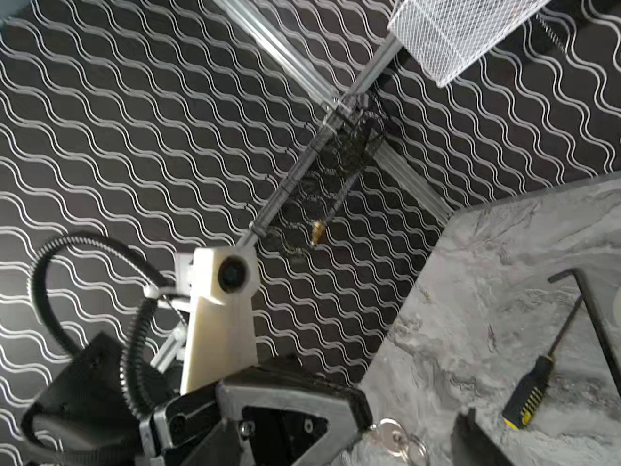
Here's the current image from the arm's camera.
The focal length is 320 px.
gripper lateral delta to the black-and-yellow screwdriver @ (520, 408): right by 8 in
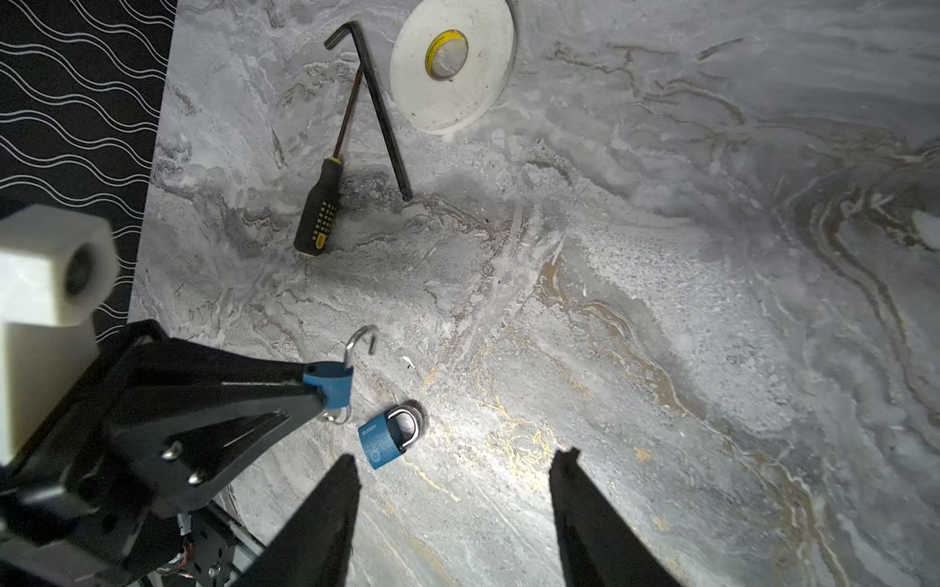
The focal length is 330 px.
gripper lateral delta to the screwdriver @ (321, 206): left by 5 in
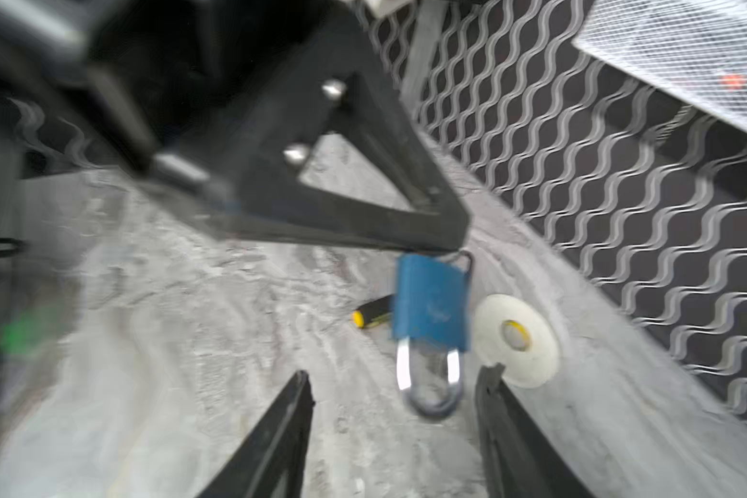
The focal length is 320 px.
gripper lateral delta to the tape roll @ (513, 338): right by 7 in
